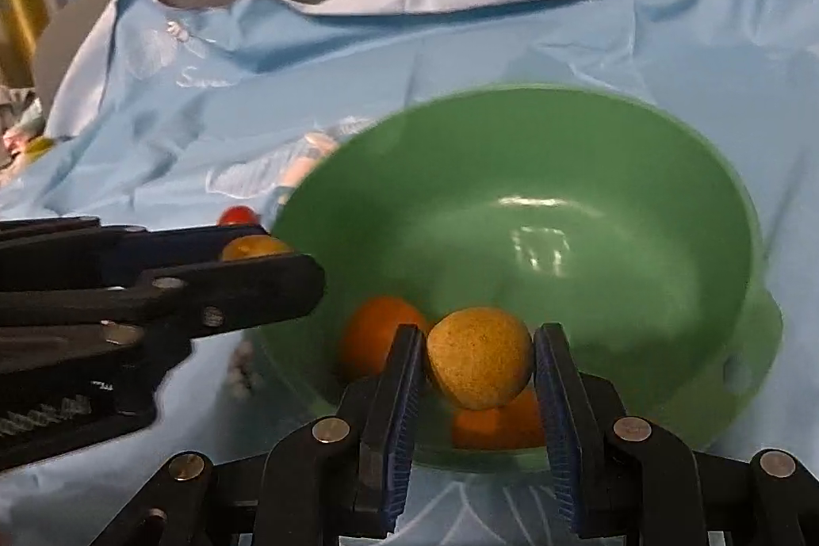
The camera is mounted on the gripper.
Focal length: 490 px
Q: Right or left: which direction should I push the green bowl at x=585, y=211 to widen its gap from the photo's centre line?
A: right
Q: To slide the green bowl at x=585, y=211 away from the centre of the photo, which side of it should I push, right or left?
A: left
